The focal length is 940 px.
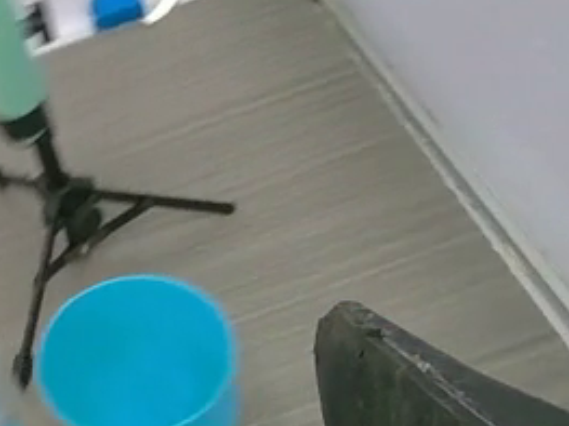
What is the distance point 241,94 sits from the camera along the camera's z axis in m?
0.73

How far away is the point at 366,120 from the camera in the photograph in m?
0.70

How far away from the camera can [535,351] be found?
0.58 meters

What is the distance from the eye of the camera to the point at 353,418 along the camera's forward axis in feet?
0.45

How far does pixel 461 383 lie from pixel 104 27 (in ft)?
2.42

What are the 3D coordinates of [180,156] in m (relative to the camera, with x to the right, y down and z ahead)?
(-0.078, -0.042, 0.693)

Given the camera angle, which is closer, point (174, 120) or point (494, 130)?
point (494, 130)

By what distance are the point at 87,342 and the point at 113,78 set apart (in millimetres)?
378

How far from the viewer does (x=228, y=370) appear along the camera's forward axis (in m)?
0.39

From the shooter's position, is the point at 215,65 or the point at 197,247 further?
the point at 215,65

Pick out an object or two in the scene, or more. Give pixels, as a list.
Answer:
- blue glass (146, 418)

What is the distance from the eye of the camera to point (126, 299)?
42.1cm

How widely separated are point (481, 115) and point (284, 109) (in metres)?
0.14

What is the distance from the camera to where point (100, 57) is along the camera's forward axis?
0.77 meters

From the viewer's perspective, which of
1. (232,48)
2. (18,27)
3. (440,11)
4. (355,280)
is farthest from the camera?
(232,48)

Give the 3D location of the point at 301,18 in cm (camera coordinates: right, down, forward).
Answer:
(1.1, -15.8, 78.3)

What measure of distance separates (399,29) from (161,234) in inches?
9.40

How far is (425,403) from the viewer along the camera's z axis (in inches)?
4.35
